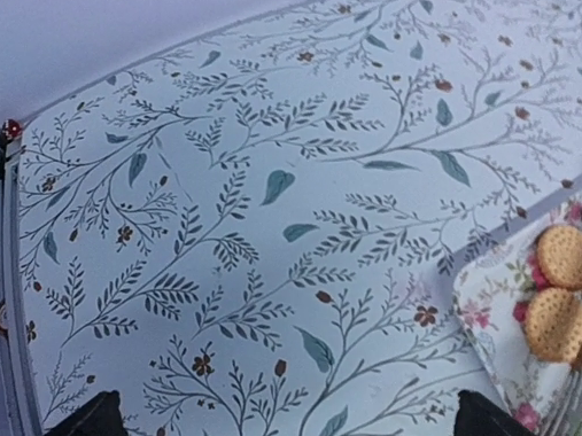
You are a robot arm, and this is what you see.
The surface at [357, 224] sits 0.257 m from the camera.
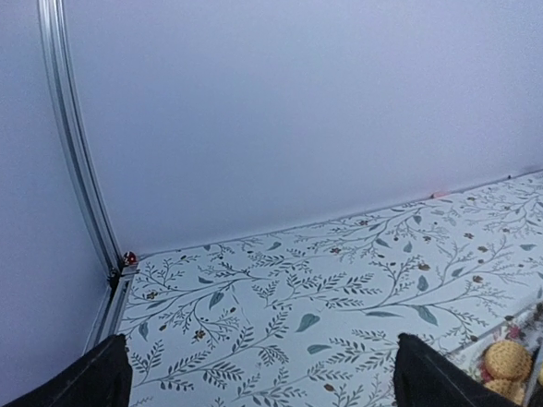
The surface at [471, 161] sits 0.582 m from the camera.
